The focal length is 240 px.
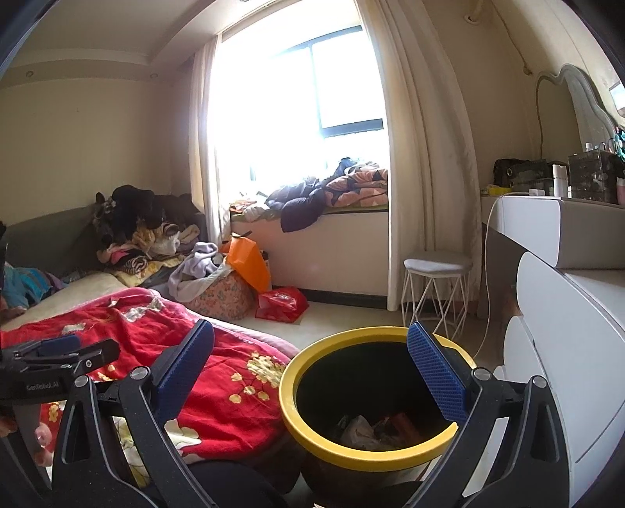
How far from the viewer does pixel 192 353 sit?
0.304 ft

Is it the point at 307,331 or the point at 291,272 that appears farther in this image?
the point at 291,272

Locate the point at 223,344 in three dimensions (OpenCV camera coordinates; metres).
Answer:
(-0.171, 0.171, 0.425)

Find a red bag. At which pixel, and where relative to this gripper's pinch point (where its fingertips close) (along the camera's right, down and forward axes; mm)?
(281, 303), offset (-202, 282, 1480)

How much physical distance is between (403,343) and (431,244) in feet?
3.386

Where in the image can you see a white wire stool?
(436,289)

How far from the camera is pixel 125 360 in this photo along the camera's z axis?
33.0cm

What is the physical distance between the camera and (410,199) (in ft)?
3.867

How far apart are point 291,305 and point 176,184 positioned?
83.54 inches

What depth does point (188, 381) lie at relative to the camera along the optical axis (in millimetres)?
85

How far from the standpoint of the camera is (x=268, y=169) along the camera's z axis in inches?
91.46

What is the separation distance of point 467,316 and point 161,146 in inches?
139.52

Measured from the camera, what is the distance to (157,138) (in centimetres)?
228.1

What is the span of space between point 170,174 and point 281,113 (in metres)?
1.557

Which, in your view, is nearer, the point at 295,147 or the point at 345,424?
the point at 345,424

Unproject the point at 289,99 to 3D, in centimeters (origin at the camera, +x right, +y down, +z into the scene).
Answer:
(-24.1, -174.1, 224.2)

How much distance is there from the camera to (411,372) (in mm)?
359

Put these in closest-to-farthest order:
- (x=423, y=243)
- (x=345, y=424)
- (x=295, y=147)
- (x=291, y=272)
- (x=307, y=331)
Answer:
1. (x=345, y=424)
2. (x=423, y=243)
3. (x=307, y=331)
4. (x=291, y=272)
5. (x=295, y=147)

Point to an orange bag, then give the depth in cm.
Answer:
(248, 260), 167.0 cm

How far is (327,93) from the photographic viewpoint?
80.80 inches
